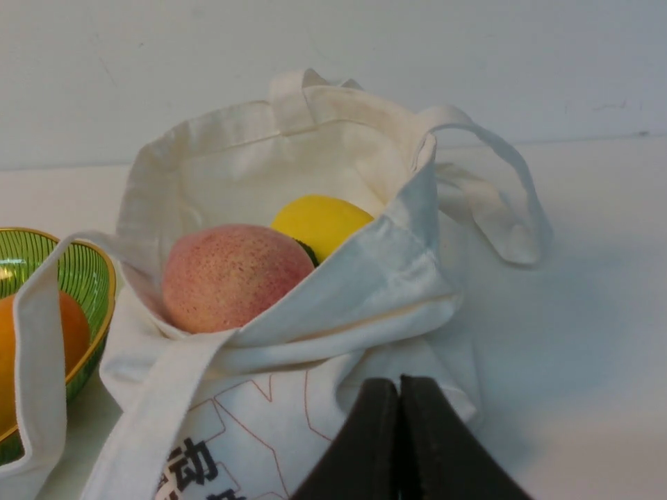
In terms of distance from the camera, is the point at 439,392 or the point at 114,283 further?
the point at 114,283

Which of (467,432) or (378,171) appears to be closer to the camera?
(467,432)

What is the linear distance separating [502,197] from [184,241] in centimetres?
26.9

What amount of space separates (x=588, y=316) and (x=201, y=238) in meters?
0.228

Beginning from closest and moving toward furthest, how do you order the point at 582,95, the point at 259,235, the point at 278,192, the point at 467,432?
the point at 467,432, the point at 259,235, the point at 278,192, the point at 582,95

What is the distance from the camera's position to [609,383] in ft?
1.058

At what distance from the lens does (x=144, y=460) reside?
0.721 ft

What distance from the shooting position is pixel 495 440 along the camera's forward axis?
306 millimetres

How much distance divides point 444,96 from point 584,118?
12.2 cm

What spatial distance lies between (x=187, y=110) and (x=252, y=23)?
102 millimetres

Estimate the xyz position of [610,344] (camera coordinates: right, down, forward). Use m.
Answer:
(0.156, 0.054, 0.346)

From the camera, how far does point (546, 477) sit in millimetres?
283

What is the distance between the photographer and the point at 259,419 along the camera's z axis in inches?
9.44

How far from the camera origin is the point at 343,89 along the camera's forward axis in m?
0.371

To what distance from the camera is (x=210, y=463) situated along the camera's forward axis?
239 millimetres

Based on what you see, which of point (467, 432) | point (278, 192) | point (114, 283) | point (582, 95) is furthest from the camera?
point (582, 95)

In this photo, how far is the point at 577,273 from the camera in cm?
40.4

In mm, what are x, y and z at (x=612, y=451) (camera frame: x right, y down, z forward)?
(131, 95, 288)

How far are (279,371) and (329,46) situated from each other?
34.7cm

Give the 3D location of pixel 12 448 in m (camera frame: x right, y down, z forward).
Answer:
(-0.146, 0.091, 0.298)

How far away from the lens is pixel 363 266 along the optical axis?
0.815 ft

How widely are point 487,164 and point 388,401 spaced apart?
1.529 feet
